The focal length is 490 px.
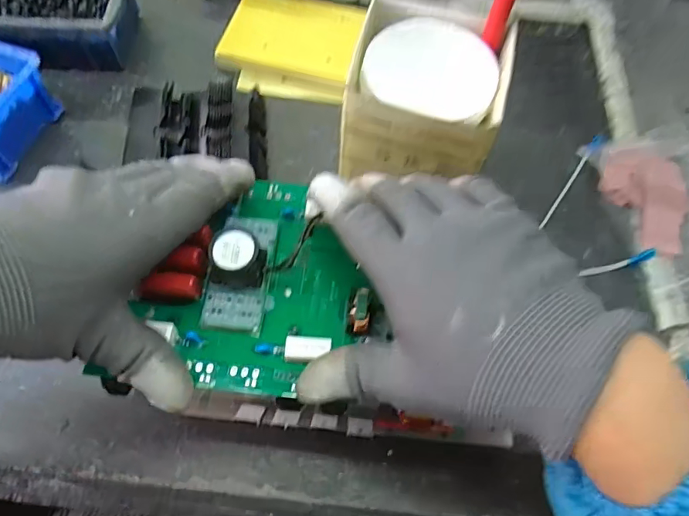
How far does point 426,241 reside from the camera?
0.702ft

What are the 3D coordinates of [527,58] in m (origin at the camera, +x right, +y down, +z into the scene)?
(0.193, -0.210, 0.513)

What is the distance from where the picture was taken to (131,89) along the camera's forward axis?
0.464 metres

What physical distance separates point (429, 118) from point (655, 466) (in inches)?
9.28

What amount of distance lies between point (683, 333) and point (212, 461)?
360 mm

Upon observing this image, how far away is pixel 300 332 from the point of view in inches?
10.06

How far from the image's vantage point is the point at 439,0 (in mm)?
554

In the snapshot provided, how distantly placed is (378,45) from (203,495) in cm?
32.7

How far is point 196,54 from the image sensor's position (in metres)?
0.503

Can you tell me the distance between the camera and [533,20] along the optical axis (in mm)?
542

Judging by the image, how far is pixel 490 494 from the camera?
310 mm

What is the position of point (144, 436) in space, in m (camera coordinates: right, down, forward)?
(-0.130, 0.116, 0.314)

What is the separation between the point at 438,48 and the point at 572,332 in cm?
25.2

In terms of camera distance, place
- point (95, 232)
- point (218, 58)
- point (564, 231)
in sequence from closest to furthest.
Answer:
1. point (95, 232)
2. point (564, 231)
3. point (218, 58)

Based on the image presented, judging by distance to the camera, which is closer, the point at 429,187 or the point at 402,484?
the point at 429,187

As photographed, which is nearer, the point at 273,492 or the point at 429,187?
the point at 429,187

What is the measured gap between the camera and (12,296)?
17.7cm

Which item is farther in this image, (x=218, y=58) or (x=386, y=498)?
(x=218, y=58)

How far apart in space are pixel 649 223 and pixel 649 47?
0.245 m

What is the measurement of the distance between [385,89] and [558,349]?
22.9 cm

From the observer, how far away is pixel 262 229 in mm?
278

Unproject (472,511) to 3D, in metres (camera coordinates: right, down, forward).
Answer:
(0.080, 0.160, 0.306)

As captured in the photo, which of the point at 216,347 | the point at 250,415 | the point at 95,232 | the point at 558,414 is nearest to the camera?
the point at 558,414
